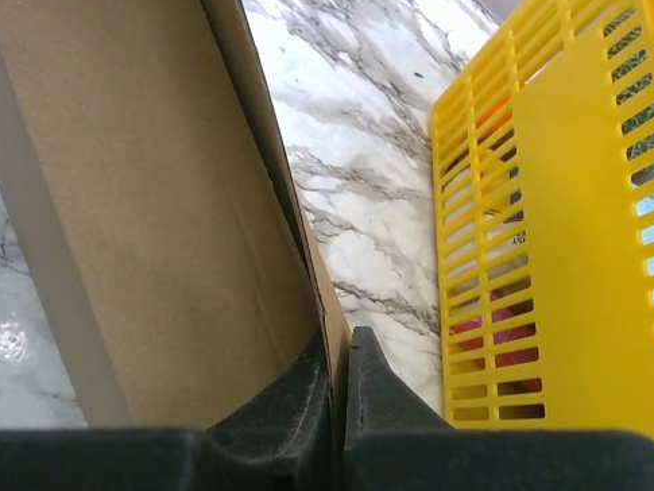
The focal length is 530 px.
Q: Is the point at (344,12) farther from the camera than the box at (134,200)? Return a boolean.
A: True
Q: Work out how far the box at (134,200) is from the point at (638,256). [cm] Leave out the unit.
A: 22.7
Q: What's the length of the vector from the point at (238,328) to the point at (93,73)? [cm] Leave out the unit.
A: 7.9
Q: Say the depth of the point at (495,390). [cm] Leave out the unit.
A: 32.8
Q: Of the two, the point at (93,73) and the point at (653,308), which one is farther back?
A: point at (653,308)
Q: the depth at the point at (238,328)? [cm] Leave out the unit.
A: 14.8
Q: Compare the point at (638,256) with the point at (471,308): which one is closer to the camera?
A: point at (638,256)
